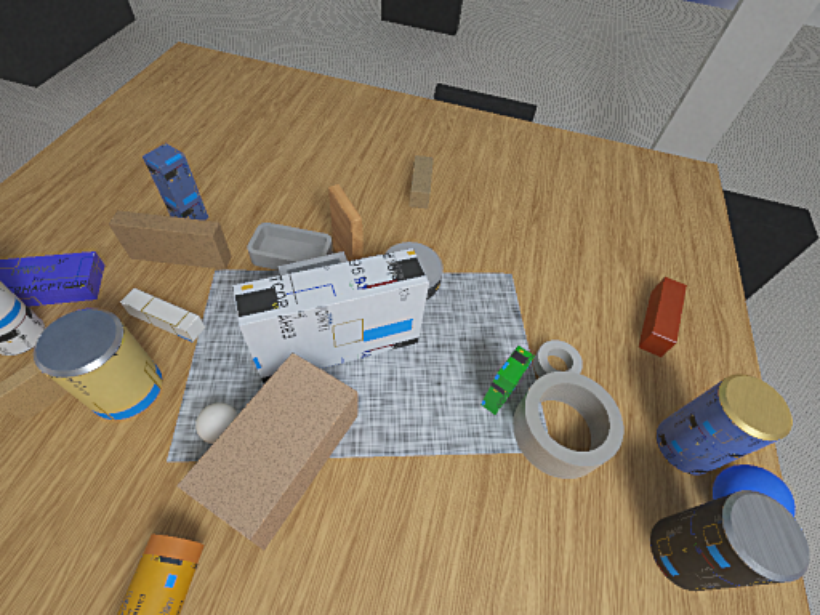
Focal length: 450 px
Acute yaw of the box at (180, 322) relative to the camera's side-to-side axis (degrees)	23
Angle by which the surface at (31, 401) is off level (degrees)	90
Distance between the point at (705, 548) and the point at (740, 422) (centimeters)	12
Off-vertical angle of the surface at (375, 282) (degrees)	90
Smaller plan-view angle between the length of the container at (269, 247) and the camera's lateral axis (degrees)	11
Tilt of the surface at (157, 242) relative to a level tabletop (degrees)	90
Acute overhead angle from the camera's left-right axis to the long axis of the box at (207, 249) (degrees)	5
